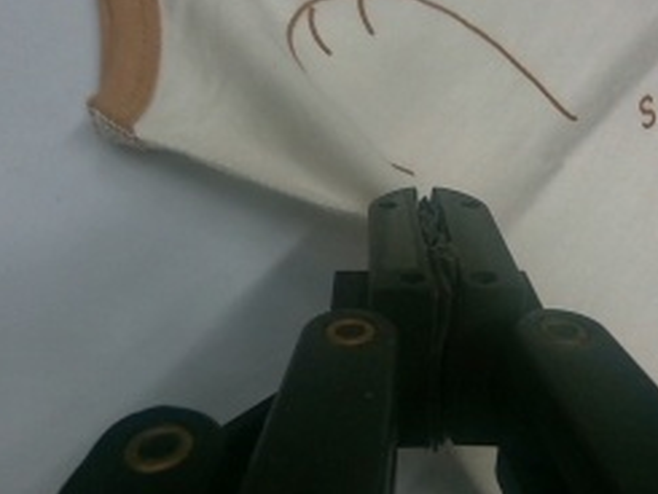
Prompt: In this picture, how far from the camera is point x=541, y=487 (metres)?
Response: Close to 0.067m.

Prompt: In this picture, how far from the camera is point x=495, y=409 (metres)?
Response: Close to 0.080m.

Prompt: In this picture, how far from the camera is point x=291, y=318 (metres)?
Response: Close to 0.121m.

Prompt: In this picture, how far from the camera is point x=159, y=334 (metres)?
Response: Close to 0.120m.

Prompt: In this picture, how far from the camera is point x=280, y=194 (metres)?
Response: Close to 0.118m.

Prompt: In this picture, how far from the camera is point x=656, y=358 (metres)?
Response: Close to 0.118m.

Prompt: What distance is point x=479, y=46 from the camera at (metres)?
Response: About 0.146m from the camera.

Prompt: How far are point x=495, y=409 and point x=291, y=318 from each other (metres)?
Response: Around 0.052m, point to point.

